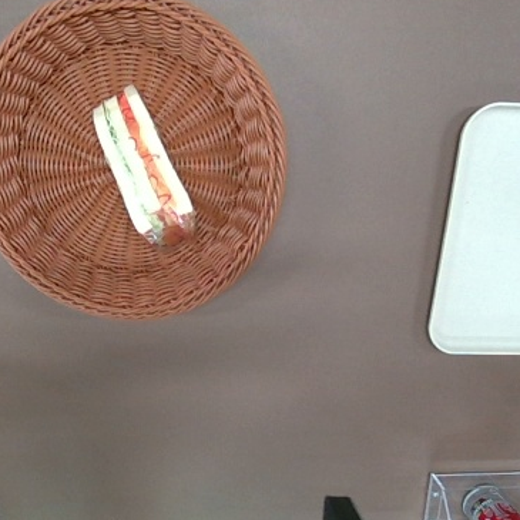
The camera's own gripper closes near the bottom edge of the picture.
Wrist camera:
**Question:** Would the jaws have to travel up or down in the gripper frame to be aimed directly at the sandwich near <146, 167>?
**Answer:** up

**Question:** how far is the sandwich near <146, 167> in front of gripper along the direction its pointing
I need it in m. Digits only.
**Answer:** 0.336

